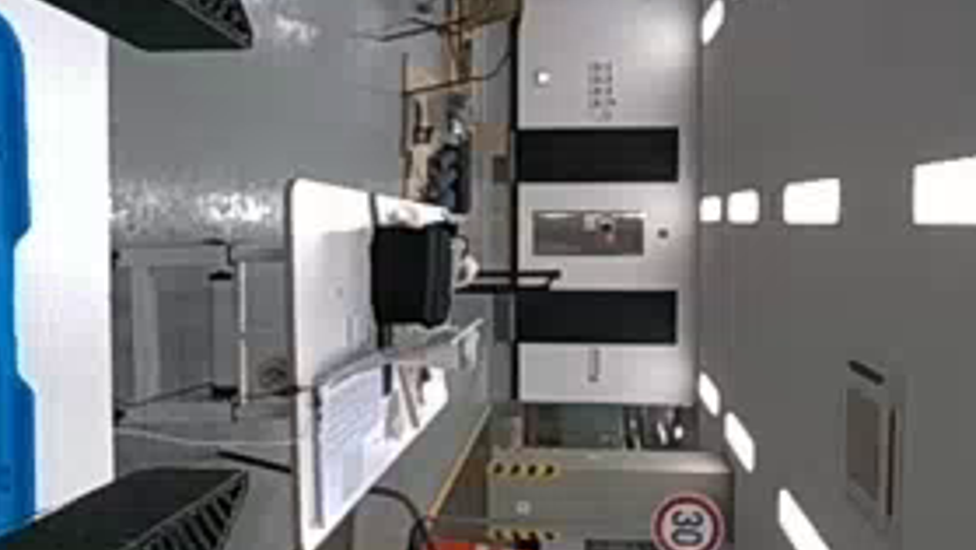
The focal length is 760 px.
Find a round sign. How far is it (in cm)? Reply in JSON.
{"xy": [687, 516], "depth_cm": 512.3}
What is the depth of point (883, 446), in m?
3.919
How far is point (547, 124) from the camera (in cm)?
861.6
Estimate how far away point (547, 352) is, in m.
8.802
